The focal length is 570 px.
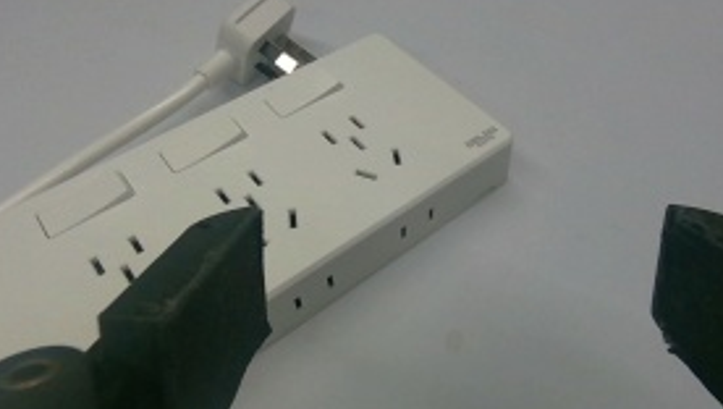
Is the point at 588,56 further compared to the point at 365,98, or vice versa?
the point at 588,56

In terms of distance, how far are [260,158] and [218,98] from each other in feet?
0.250

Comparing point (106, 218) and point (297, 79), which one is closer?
point (106, 218)

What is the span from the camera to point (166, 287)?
7.7cm

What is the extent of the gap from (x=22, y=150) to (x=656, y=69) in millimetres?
291

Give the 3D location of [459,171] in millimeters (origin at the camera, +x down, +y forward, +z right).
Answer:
(-12, 200, 35)

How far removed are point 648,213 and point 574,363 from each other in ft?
0.238

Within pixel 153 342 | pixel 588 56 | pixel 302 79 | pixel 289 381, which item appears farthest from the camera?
pixel 588 56

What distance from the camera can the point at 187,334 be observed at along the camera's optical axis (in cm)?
7.4

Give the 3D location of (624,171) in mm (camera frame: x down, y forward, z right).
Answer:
(-13, 226, 109)

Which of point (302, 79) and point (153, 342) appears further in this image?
point (302, 79)

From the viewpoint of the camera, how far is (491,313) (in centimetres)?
19.1

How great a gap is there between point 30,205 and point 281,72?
0.373 ft

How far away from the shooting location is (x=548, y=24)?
11.54 inches

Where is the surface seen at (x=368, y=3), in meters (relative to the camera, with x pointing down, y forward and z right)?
(-0.110, 0.313, 0.004)

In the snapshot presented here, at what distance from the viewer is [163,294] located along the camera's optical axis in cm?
7.5

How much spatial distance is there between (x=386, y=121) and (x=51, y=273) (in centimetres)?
12.2

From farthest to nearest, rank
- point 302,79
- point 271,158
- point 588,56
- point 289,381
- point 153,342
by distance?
point 588,56 → point 302,79 → point 271,158 → point 289,381 → point 153,342

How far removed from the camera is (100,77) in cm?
28.4

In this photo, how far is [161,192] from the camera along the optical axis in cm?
20.1

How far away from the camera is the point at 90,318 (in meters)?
0.173

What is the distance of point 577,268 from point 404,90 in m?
0.096

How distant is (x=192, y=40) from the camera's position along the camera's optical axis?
299 millimetres
